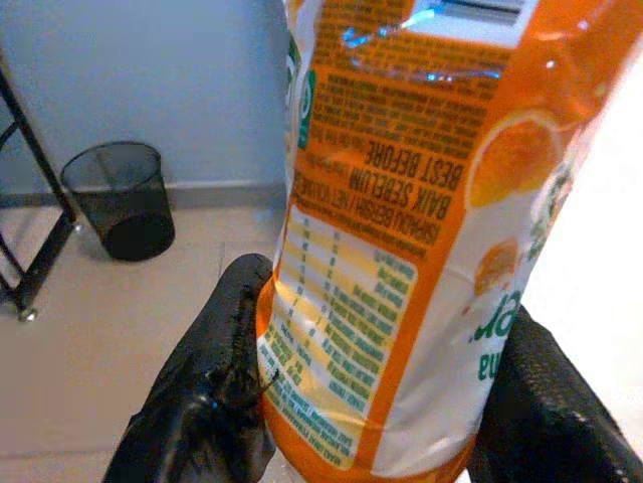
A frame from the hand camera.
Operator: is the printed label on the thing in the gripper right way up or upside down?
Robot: the label's text is upside down in this view.
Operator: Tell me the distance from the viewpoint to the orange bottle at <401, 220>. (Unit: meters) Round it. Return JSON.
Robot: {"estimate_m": 0.06}
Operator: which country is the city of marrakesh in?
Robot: morocco
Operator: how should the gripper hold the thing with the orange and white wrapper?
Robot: grip it firmly but gently around the middle so it doesn't slip or get crushed.
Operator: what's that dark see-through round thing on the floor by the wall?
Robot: it looks like a small dark mesh wastebasket.
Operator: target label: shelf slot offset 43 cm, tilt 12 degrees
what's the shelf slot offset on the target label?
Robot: the shelf slot offset is 43 cm.
